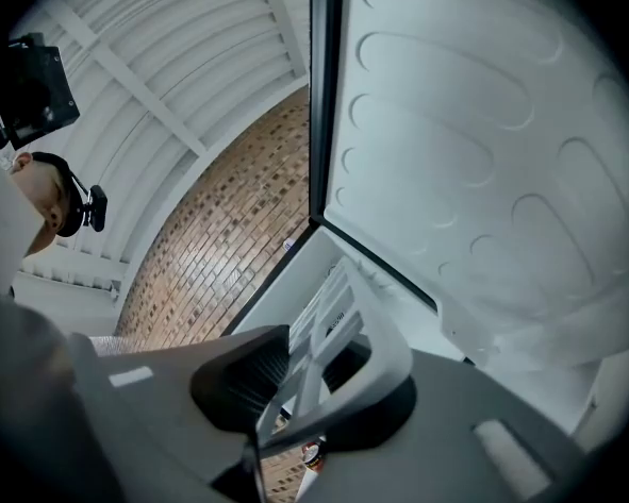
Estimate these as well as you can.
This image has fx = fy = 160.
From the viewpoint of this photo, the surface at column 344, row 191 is 22.5 centimeters away.
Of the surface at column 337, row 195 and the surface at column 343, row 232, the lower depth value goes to the surface at column 337, row 195.
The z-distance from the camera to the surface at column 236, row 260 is 79.7 centimeters.
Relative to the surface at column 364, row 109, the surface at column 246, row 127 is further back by 98.5 centimeters.
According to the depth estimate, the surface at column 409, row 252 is 20.8 centimeters from the camera.
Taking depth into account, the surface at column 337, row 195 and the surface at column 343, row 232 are 6.9 centimeters apart.
